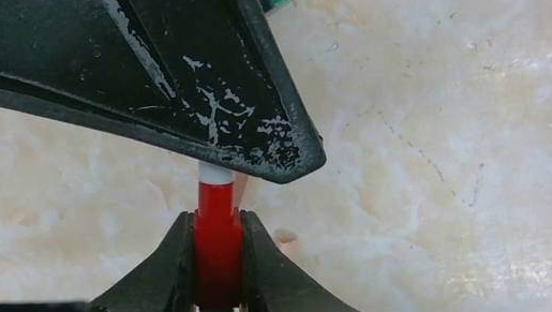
viewer distance to the surface at x=494, y=50	23.7 centimetres.
camera distance difference the surface at x=414, y=167 vs the surface at x=175, y=302	18.0 centimetres.
depth at the surface at x=330, y=112	26.3 centimetres.
the surface at x=530, y=54 range from camera	23.3 centimetres.
depth to the surface at x=487, y=43	23.7 centimetres.
depth to the surface at x=364, y=75	25.5 centimetres.
